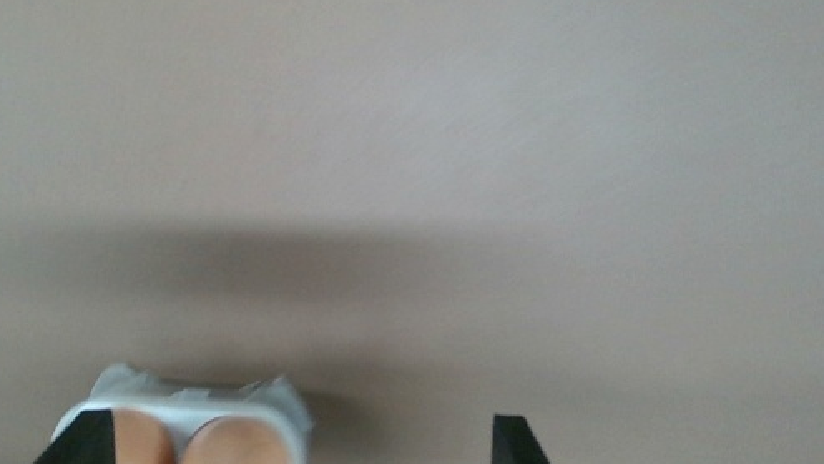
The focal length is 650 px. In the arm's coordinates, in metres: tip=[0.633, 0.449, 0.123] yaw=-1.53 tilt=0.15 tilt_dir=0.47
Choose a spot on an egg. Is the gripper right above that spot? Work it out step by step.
Egg: pixel (238, 461)
Going straight down, the gripper lands at: (342, 333)
Error right in the image ~ -0.033 m
Error up in the image ~ -0.034 m
Image right, in the arm's axes = (cos(yaw), sin(yaw)) = (cos(-1.53), sin(-1.53)) = (0.041, -0.999)
Image up, in the arm's axes = (-sin(yaw), cos(yaw)) = (0.999, 0.041)
Move = error right * image right + error up * image up = -0.033 * (0.041, -0.999) + (-0.034) * (0.999, 0.041) = (-0.035, 0.032) m
Goal = tip + move = (0.633, 0.449) + (-0.035, 0.032) = (0.598, 0.481) m
Distance to move = sqrt((-0.035)**2 + 0.032**2) = 0.047 m
Lined up (within 0.02 m)? 0.047 >= 0.02, so no
